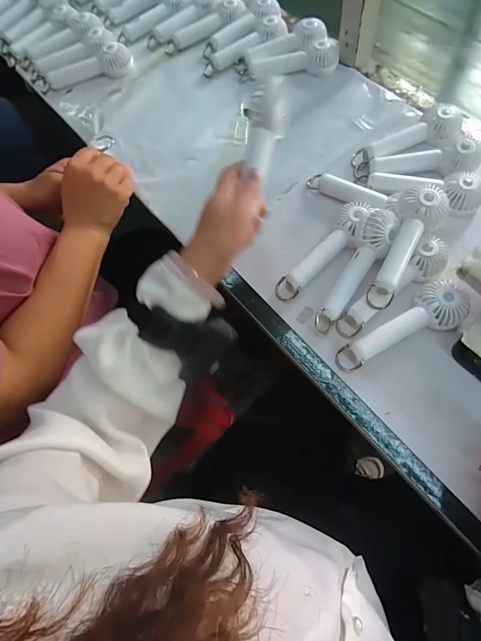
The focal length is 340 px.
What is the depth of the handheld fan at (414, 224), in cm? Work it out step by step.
Opposite edges: (441, 189), (368, 304)
Physical size ≈ 15.7 cm
Size in the image = √((441 − 368)² + (304 − 189)²) = 136 px
Depth = focal length × physical size ÷ size in the image = 340 × 15.7 ÷ 136 = 39.2 cm
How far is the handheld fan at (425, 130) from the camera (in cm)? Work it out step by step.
Opposite edges: (354, 154), (462, 120)
Physical size ≈ 16.0 cm
Size in the image = √((462 − 354)² + (154 − 120)²) = 113 px
Depth = focal length × physical size ÷ size in the image = 340 × 16.0 ÷ 113 = 48.1 cm
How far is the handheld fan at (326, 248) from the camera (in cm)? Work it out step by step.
Opposite edges: (367, 204), (282, 301)
Physical size ≈ 16.0 cm
Size in the image = √((367 − 282)² + (301 − 204)²) = 129 px
Depth = focal length × physical size ÷ size in the image = 340 × 16.0 ÷ 129 = 42.2 cm
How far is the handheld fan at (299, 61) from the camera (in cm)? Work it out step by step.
Opposite edges: (250, 76), (339, 49)
Physical size ≈ 15.2 cm
Size in the image = √((339 − 250)² + (76 − 49)²) = 93 px
Depth = focal length × physical size ÷ size in the image = 340 × 15.2 ÷ 93 = 55.6 cm
